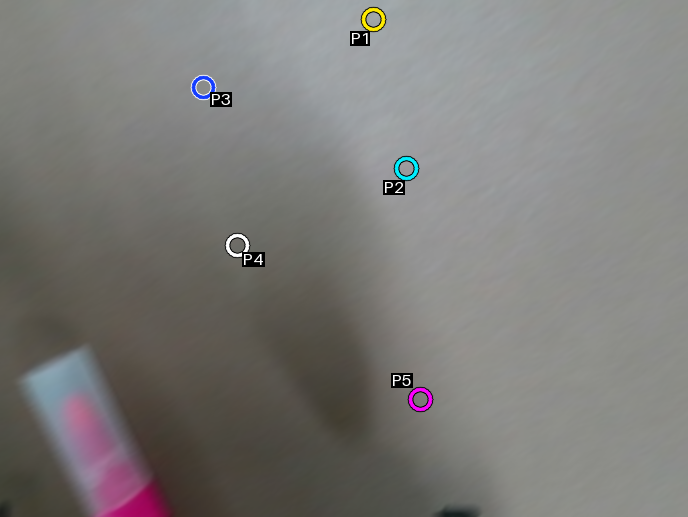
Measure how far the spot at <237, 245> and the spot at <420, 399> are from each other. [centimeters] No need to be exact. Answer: Straight line: 6 cm.
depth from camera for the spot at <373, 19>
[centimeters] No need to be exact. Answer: Estimated at 16 cm.
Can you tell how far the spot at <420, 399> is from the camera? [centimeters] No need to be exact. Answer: Roughly 17 cm from the viewpoint.
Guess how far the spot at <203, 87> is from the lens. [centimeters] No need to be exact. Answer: Estimated at 16 cm.
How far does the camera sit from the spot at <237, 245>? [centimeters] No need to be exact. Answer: Looks like 17 cm.
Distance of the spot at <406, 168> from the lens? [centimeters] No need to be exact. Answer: Estimated at 17 cm.
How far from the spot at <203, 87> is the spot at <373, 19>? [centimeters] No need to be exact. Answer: Just about 4 cm.
